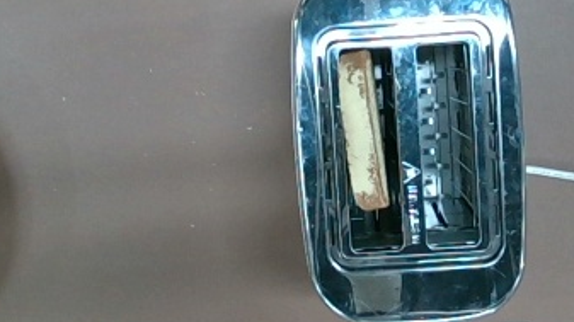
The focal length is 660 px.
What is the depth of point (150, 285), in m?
0.64
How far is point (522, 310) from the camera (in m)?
0.63
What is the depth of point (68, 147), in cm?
63.7
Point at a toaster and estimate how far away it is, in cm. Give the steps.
Position in the image: (406, 285)
Edges: (294, 155), (523, 135)
Size in pixels = sqrt((523 - 294)**2 + (155 - 135)**2) = 230 px
True size ~ 15.6 cm
Distance = focal length * true size / size in pixels = 660 * 15.6 / 230 = 44.8 cm
